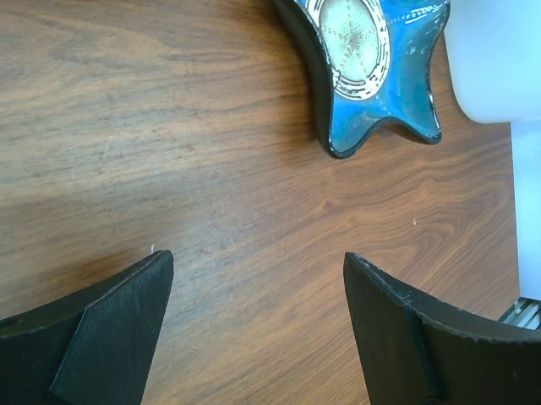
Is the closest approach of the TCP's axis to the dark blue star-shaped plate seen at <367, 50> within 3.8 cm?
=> no
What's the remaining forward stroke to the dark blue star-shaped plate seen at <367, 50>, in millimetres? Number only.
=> 215
